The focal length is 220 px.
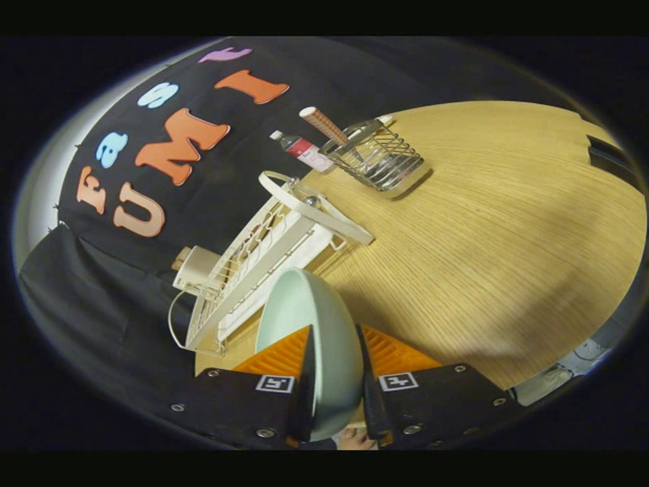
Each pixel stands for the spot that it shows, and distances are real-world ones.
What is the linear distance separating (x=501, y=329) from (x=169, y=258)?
113.2 cm

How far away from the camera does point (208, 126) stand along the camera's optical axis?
0.593 m

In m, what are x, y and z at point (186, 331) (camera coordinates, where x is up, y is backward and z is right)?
(-0.472, -0.828, -0.665)

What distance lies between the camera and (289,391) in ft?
0.209

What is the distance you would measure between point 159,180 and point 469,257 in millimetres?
965

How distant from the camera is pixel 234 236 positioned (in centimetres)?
85.8

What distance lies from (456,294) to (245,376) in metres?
0.174

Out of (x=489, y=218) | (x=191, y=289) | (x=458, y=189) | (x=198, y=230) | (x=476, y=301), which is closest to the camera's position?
(x=476, y=301)

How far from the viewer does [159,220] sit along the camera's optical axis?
2.438 feet

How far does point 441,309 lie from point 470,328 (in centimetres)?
3.5

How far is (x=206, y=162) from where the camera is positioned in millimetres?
672

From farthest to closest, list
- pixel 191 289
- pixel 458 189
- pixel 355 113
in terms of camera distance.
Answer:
1. pixel 355 113
2. pixel 191 289
3. pixel 458 189

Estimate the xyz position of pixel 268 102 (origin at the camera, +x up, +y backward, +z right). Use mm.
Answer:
(559, -594, -190)

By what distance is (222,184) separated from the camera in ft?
2.398

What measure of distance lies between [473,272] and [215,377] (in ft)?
0.669

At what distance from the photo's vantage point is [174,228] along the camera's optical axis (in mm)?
781

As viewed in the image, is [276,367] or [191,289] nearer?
[276,367]

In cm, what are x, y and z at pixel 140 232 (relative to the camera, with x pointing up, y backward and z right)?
(7.0, -74.4, -83.1)

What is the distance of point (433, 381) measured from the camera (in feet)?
0.205

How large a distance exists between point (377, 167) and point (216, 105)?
2.300 ft

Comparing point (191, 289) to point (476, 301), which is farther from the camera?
point (191, 289)

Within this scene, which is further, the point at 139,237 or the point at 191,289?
the point at 139,237

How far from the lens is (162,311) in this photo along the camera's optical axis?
0.799m
